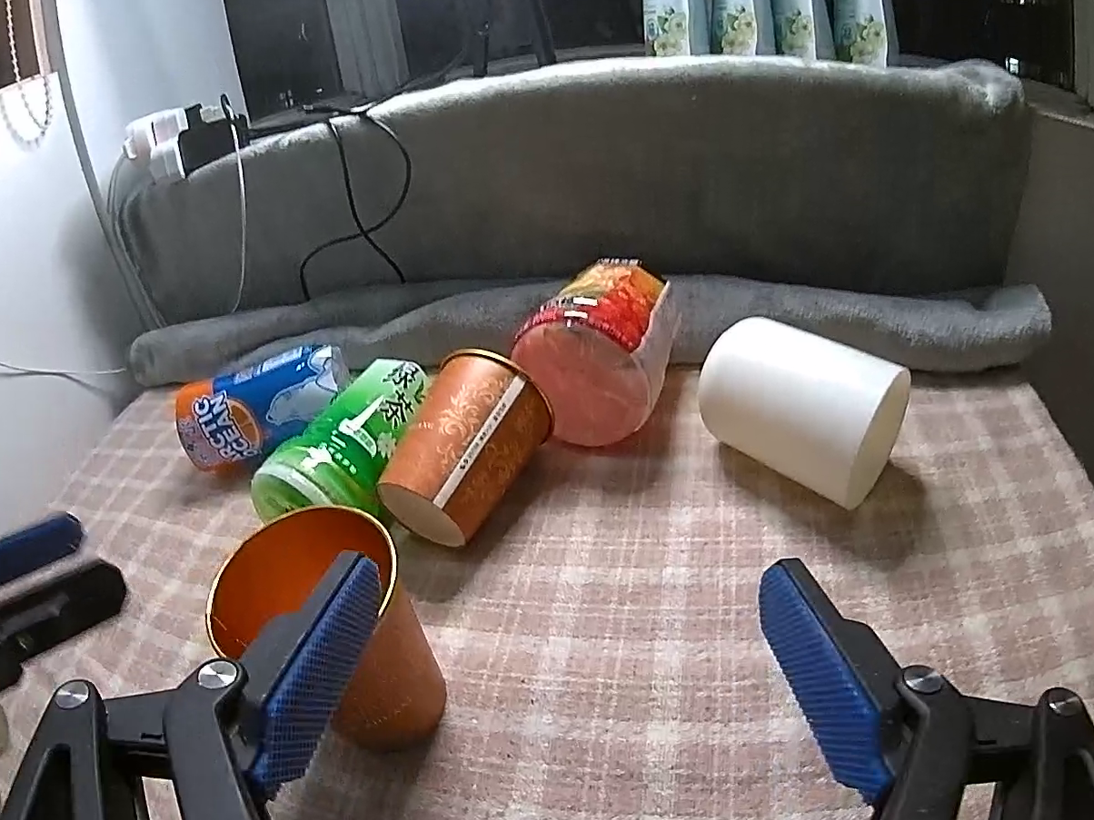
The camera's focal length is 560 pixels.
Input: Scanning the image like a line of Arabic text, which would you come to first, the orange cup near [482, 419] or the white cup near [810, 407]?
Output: the white cup
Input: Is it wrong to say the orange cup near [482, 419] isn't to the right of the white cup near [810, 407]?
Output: no
